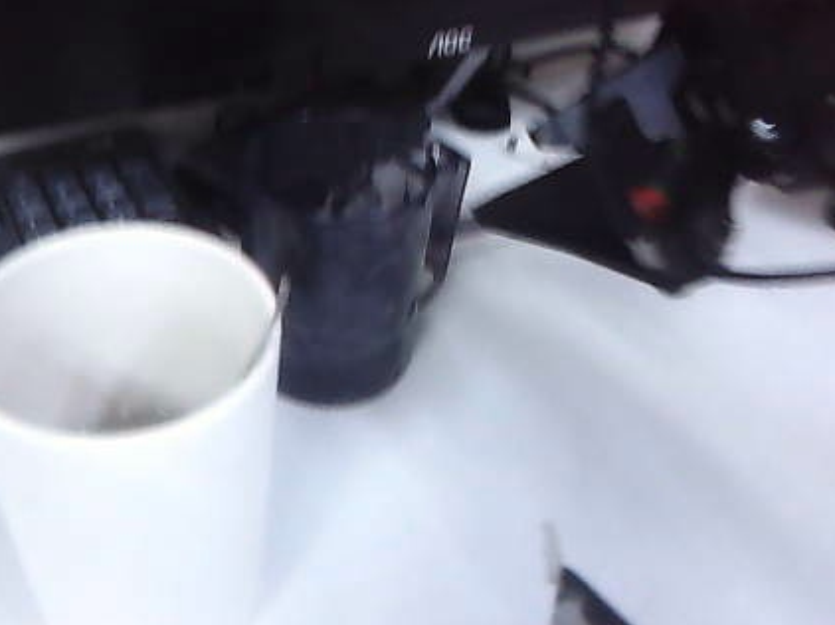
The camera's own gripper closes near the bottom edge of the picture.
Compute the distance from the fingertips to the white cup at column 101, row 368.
194 millimetres from the fingertips.
